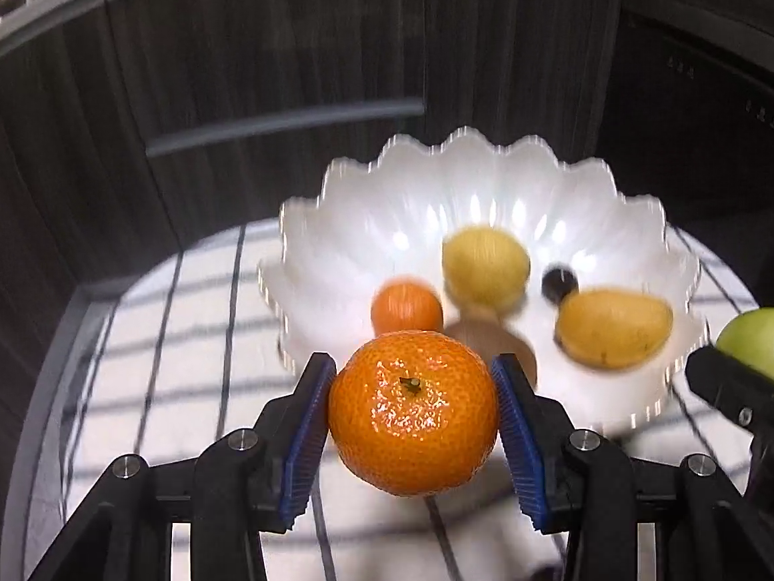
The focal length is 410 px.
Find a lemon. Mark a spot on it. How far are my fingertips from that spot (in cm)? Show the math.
Where the fingertips would meet: pixel (411, 366), depth ≈ 13.1 cm
Lemon: pixel (485, 264), depth ≈ 25.6 cm
Ahead = object depth - fingertip depth = 25.6 - 13.1 = 12.5 cm
Right of the fingertips ≈ 4.6 cm
Down from the fingertips ≈ -3.1 cm
Distance = √(ahead² + right² + down²) = √(12.5² + 4.6² + (-3.1)²) = 13.7 cm
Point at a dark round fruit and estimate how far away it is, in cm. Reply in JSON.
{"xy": [559, 282], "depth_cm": 27.8}
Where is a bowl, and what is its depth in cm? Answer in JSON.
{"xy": [378, 222], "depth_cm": 33.2}
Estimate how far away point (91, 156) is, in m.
0.670
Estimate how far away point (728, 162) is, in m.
0.491
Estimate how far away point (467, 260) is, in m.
0.262
